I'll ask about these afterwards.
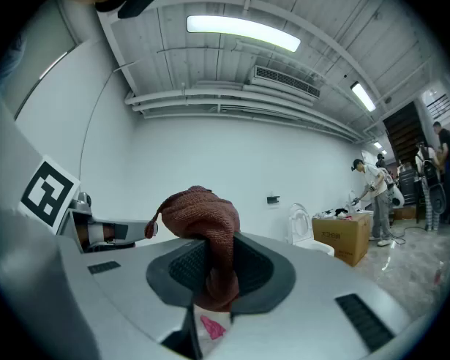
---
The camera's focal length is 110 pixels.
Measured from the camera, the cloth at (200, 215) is 0.09 meters away.
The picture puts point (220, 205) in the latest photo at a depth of 0.10 meters.
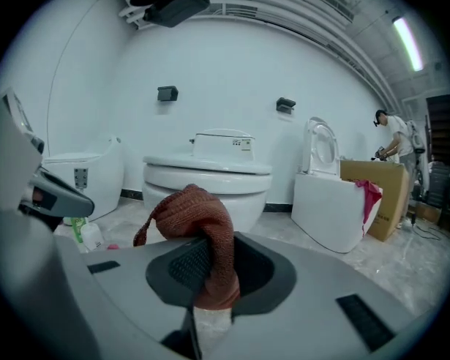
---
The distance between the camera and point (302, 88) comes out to 0.86 meters.
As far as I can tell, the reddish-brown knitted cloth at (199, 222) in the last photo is 0.09 meters from the camera.
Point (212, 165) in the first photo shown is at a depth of 1.58 meters.
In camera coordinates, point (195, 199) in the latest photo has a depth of 0.09 meters.
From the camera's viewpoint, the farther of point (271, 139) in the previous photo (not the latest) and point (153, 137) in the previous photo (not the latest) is point (271, 139) in the previous photo (not the latest).
